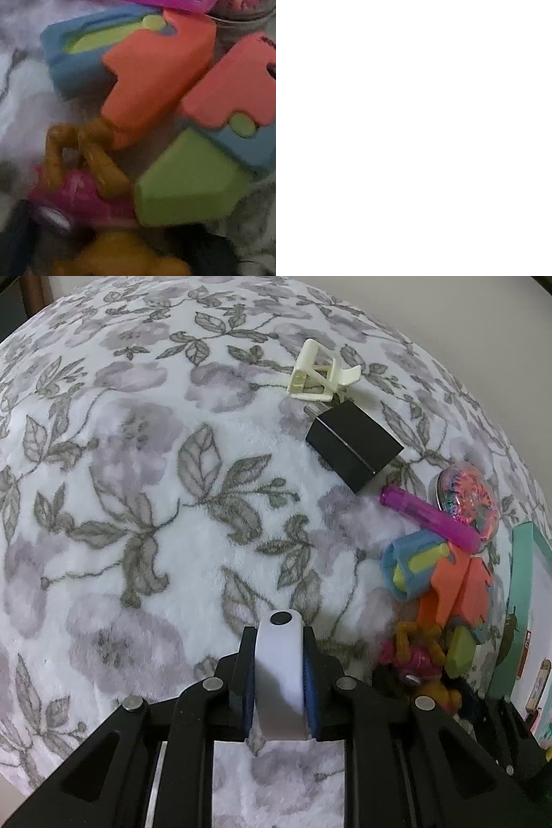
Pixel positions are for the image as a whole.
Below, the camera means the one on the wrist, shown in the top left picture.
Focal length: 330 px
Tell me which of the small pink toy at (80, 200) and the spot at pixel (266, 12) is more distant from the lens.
spot at pixel (266, 12)

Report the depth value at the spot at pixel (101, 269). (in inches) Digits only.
3.5

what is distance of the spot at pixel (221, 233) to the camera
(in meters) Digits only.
0.125

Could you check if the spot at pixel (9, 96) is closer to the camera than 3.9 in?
No

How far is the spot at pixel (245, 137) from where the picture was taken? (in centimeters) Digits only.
10.6

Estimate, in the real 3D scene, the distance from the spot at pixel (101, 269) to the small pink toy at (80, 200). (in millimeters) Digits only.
23

